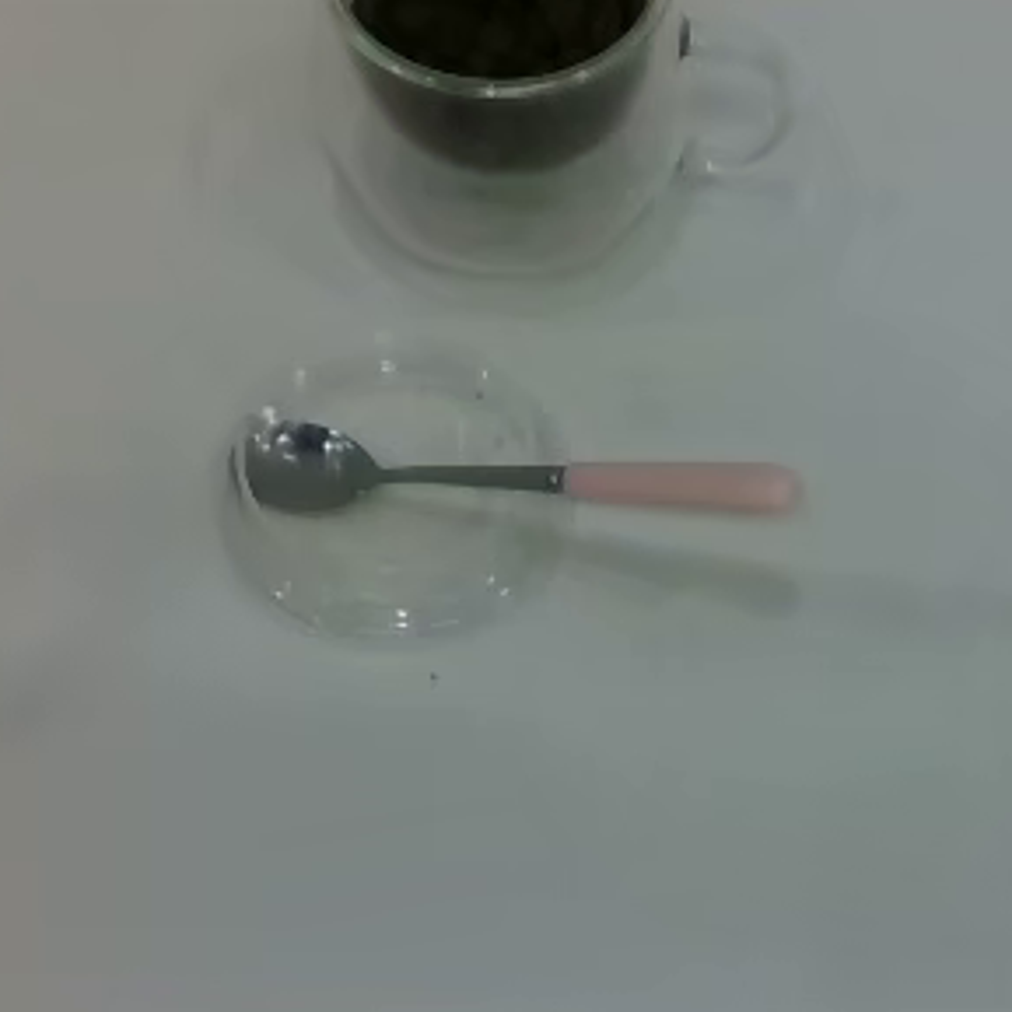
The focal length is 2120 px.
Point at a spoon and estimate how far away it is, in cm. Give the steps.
Pixel: (302, 467)
Endpoints: (246, 467), (782, 467)
Size in the image = 782 - 246 = 536 px
Physical size ≈ 13.6 cm
Depth = focal length × physical size / size in the image = 2120 × 13.6 / 536 = 53.8 cm
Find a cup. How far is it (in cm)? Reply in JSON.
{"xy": [488, 176], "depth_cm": 56.2}
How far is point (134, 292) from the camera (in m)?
0.567
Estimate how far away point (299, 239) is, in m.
0.578
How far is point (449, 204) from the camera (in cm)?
57.9
